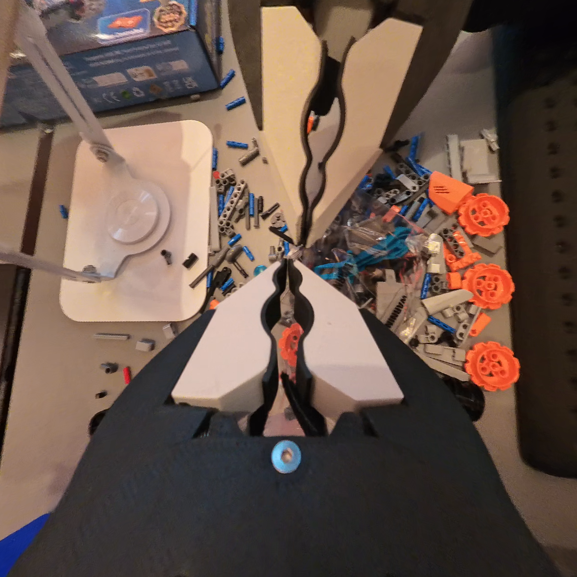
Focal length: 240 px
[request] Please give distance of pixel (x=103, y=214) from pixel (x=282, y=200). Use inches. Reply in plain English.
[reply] Pixel (x=282, y=200) lies at a distance from pixel (x=103, y=214) of about 9.8in.
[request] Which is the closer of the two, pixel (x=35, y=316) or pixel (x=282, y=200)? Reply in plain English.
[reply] Between pixel (x=282, y=200) and pixel (x=35, y=316), the nearer to the camera turns out to be pixel (x=282, y=200).
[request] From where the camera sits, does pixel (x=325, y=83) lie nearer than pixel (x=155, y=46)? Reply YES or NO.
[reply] YES.
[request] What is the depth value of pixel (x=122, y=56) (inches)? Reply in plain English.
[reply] From where the picture was taken, pixel (x=122, y=56) is about 9.5in away.
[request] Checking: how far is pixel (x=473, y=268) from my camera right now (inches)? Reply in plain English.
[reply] The estimated depth of pixel (x=473, y=268) from the camera is 8.5in.
